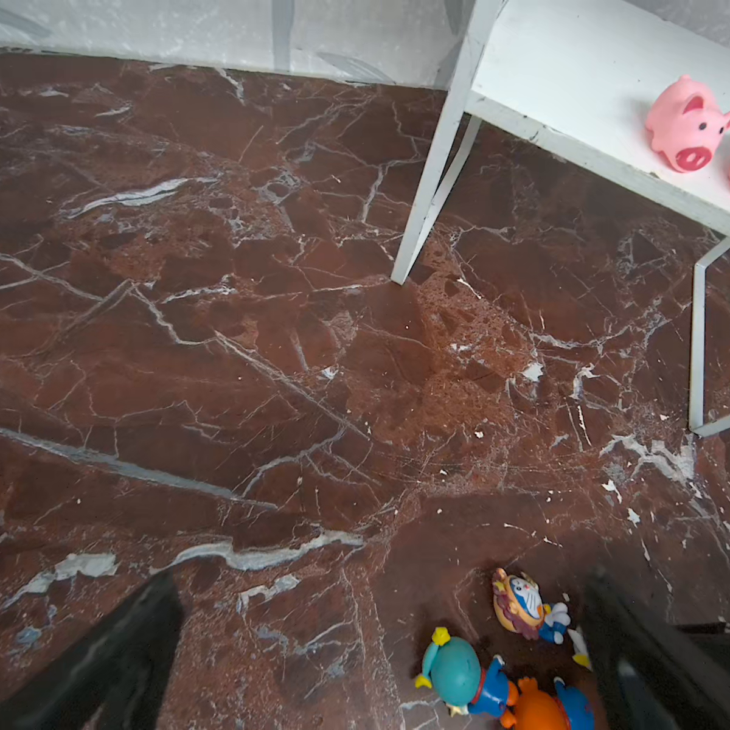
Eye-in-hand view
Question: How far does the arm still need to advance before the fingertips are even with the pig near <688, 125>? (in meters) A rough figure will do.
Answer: 0.17

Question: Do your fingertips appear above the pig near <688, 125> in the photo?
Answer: no

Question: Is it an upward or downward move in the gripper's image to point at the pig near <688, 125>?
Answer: up

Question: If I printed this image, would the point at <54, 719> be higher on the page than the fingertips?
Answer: no

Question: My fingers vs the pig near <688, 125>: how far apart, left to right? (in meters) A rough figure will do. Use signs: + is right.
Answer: +0.16

